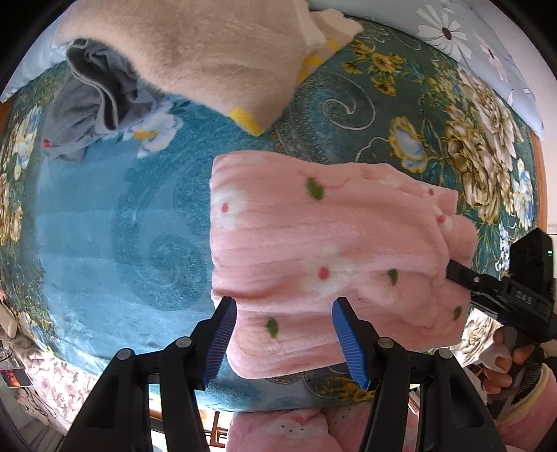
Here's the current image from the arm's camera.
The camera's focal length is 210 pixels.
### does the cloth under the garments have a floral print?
yes, it's floral

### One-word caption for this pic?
Laundry

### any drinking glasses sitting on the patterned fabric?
no, none there

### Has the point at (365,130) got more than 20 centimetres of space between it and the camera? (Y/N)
Y

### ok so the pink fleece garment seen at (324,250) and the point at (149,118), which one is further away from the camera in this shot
point at (149,118)

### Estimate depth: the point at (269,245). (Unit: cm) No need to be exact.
16

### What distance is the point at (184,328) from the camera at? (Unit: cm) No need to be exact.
27

